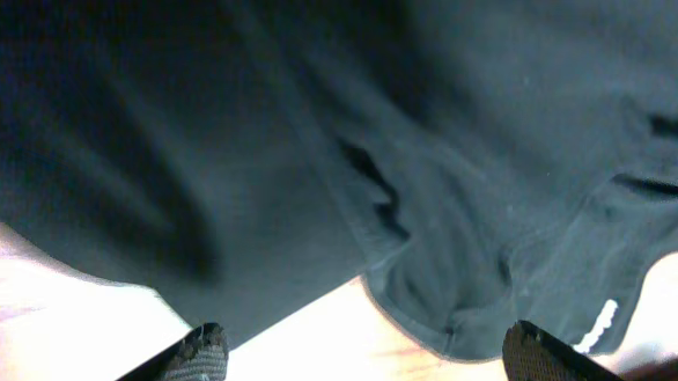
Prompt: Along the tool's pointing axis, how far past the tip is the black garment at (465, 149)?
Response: 80 millimeters

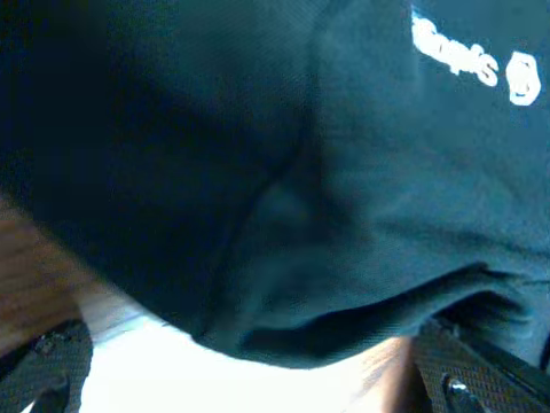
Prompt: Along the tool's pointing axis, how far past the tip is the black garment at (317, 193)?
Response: 42 millimeters

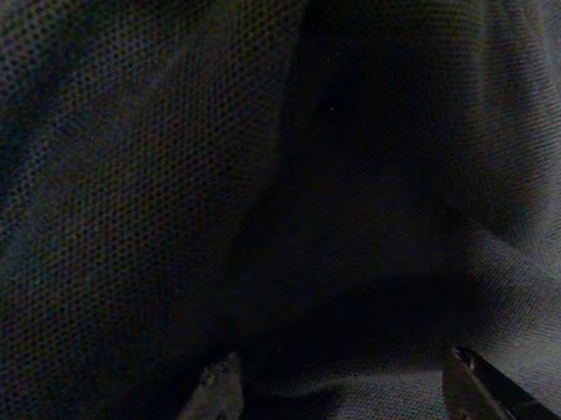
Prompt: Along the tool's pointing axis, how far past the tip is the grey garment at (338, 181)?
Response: 14 millimeters

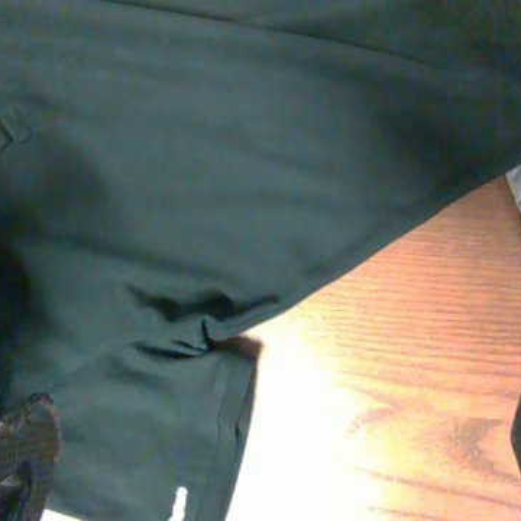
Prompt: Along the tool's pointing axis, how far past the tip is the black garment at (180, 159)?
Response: 274 millimeters

